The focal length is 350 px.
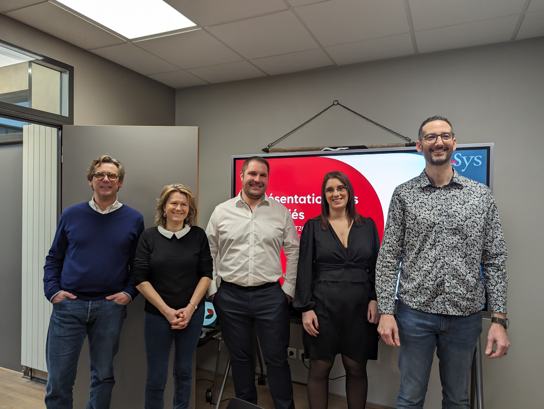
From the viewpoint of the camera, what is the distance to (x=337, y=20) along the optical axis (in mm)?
2232

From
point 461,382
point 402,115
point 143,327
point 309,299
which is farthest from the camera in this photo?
point 402,115

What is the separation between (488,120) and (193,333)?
8.25 feet

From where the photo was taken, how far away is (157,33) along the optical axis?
244 centimetres

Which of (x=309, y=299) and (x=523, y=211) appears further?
(x=523, y=211)

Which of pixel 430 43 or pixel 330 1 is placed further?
pixel 430 43

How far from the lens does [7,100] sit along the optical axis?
2254 mm

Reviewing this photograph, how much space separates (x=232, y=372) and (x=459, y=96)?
252 cm

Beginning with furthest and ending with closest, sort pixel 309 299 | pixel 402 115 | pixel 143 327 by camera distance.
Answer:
pixel 402 115
pixel 143 327
pixel 309 299

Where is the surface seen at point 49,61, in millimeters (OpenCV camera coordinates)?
(-1605, -1033, 2504)

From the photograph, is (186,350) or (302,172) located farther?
(302,172)

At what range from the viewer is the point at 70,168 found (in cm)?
242

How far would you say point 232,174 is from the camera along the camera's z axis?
2.75 meters

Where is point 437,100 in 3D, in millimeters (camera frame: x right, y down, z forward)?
(1281, -809, 2688)

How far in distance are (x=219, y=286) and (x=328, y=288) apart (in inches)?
26.6

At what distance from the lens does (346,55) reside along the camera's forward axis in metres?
2.75

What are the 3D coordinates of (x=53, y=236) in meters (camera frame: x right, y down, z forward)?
(-1.79, 0.26, 2.83)

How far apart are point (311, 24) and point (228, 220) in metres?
1.40

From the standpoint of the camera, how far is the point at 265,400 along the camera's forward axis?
2703 millimetres

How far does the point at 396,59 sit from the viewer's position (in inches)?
110

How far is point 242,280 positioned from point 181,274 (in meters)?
0.35

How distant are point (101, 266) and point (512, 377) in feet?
9.36

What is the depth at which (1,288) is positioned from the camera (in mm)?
3197
